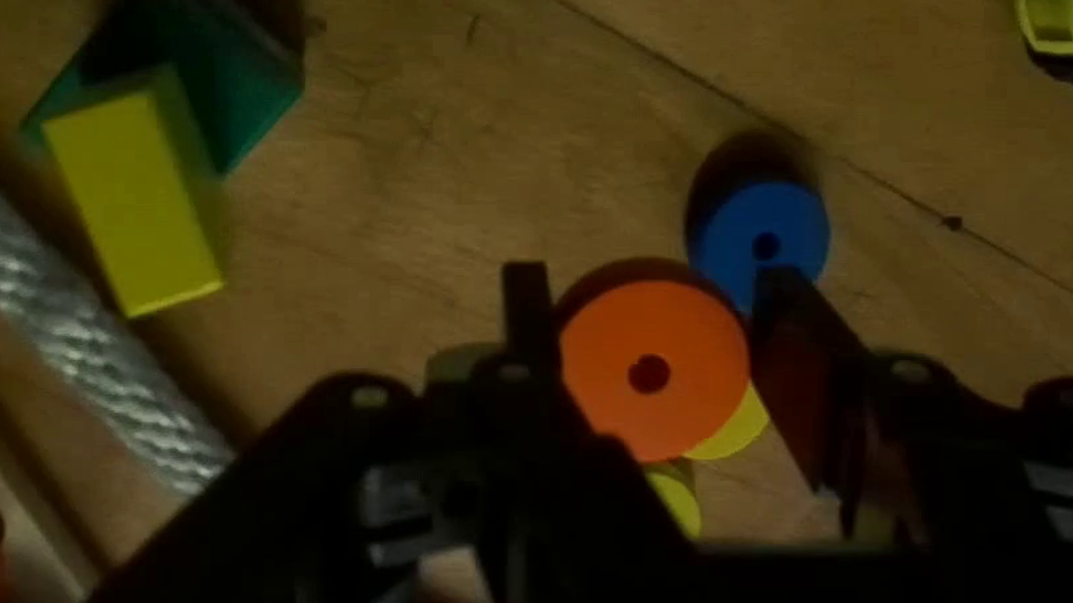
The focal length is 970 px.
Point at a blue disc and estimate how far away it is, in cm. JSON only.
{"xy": [761, 229], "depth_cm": 24.6}
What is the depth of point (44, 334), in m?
0.221
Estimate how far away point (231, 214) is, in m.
0.234
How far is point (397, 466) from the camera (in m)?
0.114
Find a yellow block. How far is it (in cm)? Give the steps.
Position in the image: (124, 142)
Opposite edges: (103, 87), (185, 299)
Apparent size = √((185 − 103)² + (299 − 87)²) = 227 px
Actual size ≈ 3.7 cm
Depth = focal length × actual size / apparent size = 970 × 3.7 / 227 = 15.8 cm
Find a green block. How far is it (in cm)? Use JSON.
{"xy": [177, 29], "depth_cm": 17.9}
